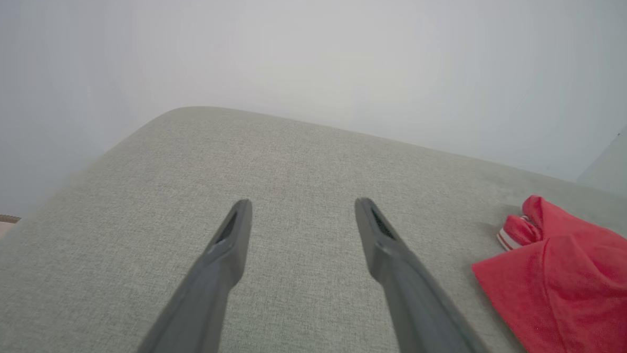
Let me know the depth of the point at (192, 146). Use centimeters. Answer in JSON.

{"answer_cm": 36.3}

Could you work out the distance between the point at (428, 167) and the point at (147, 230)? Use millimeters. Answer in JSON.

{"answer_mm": 378}

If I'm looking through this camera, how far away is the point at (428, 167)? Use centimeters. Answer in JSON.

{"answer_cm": 40.4}

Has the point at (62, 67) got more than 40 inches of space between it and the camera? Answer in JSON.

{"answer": false}

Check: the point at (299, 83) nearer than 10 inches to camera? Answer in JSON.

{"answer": false}

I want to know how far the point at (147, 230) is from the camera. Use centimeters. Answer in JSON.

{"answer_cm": 24.0}

